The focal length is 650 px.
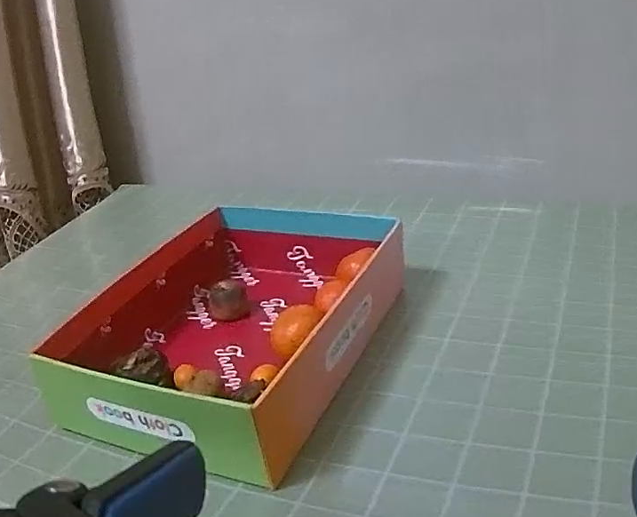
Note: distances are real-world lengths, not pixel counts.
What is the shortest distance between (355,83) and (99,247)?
0.334 m

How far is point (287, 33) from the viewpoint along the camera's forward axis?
742 mm

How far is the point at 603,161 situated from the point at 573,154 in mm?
33

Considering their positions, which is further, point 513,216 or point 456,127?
point 456,127

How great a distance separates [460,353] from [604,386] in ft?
0.331

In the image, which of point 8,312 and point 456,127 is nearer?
point 8,312

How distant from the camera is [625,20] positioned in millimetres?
574

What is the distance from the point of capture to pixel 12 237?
840 mm

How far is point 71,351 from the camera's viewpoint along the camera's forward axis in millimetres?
414

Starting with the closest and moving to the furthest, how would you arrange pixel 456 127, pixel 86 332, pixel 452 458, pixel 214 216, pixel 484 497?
pixel 484 497
pixel 452 458
pixel 86 332
pixel 214 216
pixel 456 127

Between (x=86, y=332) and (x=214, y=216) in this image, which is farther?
(x=214, y=216)

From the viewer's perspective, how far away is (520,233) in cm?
58.5

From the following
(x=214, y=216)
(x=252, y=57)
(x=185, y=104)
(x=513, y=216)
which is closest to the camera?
(x=214, y=216)

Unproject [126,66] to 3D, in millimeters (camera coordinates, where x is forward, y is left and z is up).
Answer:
(862, 270, 264)

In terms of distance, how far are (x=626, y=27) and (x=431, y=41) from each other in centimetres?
20.7

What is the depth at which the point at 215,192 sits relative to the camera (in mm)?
781

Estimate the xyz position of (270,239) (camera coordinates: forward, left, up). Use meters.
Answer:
(0.559, 0.041, 0.016)

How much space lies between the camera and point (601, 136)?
2.071 ft

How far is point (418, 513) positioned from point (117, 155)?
0.756m

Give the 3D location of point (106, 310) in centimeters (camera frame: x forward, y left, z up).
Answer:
(44.9, 15.1, -3.5)

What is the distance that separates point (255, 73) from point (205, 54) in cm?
7.7

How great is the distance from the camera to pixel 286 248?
55.6 cm

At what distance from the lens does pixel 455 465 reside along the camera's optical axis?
0.340 metres
